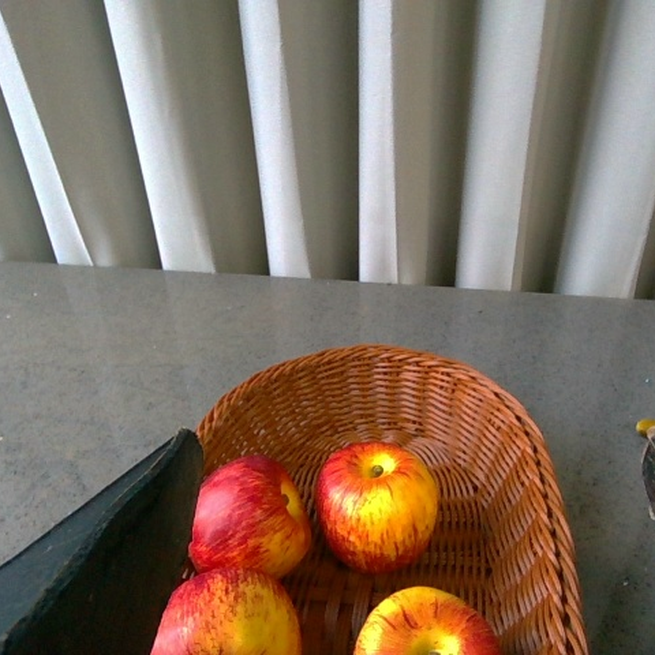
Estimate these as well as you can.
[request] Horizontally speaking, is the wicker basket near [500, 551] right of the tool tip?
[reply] yep
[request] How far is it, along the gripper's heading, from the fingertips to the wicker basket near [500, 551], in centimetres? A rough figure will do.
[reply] 14 cm along the approach axis.
